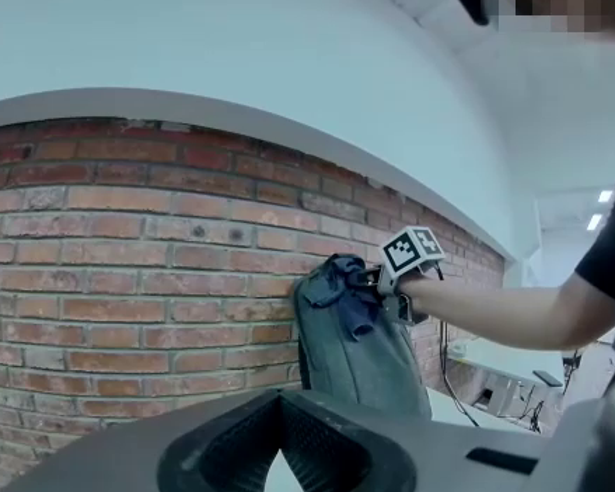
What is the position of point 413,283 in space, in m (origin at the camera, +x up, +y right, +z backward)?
(-0.059, 0.182, -0.345)

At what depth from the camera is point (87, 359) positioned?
0.25 m

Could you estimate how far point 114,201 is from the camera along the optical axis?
0.33 meters

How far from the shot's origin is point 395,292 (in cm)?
35.4

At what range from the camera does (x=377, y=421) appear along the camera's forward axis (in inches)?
2.62

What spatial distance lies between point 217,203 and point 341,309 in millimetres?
351

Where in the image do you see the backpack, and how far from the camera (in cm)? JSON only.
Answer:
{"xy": [363, 353], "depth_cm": 35.5}

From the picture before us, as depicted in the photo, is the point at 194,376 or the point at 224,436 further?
the point at 194,376

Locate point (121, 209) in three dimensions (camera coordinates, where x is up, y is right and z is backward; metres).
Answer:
(0.093, -0.374, -0.341)

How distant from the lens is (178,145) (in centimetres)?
41.6

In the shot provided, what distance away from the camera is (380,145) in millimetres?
530

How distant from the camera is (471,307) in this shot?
0.27m

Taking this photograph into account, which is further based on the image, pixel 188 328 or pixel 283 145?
pixel 283 145

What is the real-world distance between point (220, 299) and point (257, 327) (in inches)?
4.40

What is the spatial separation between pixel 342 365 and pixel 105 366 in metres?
0.49

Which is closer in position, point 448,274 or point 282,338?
point 282,338

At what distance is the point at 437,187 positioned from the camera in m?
0.68

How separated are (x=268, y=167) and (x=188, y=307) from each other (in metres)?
0.39
